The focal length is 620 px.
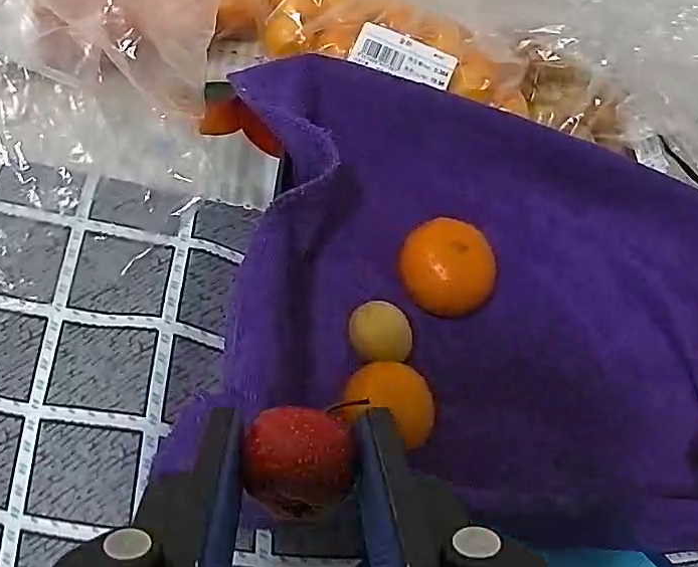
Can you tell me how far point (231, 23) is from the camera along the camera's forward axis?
32.9cm

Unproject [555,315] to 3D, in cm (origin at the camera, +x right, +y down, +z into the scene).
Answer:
(10.0, 1.6, 28.8)

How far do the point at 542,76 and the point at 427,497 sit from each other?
1.135 ft

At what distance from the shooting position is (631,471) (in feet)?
0.827

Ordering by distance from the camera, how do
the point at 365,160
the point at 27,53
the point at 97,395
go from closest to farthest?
the point at 97,395 < the point at 27,53 < the point at 365,160

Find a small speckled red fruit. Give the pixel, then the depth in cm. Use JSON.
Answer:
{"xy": [299, 461], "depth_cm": 10.9}

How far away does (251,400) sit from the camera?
0.581ft

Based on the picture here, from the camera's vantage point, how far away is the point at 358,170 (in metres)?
0.294

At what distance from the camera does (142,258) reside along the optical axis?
23.2cm

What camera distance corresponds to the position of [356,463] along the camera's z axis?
11.4 centimetres

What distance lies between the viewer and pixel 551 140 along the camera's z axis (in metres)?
0.322

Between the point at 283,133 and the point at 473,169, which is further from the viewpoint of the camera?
the point at 473,169

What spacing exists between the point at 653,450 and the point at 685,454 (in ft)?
0.077

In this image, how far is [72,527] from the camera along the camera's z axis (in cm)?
17.1

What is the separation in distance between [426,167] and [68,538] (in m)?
0.235

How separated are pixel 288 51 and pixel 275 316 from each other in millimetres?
189

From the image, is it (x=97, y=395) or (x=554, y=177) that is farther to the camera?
(x=554, y=177)

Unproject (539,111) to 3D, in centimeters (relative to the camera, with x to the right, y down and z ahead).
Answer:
(12.2, -10.7, 36.8)
